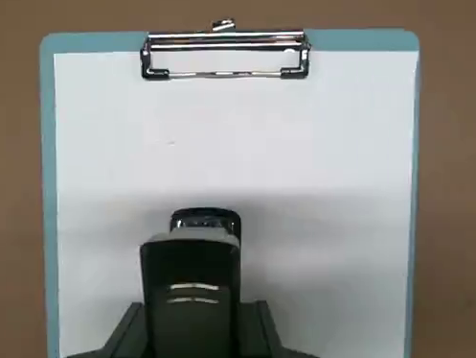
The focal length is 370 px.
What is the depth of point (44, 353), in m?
0.231
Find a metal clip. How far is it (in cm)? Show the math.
Pixel: (223, 36)
Edges: (141, 49), (309, 48)
Size in pixels = √((309 − 141)² + (49 − 48)²) = 168 px
Real size ≈ 9.5 cm
Distance = focal length × real size ÷ size in pixels = 370 × 9.5 ÷ 168 = 20.9 cm
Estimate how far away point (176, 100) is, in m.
0.216
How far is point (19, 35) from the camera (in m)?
0.220
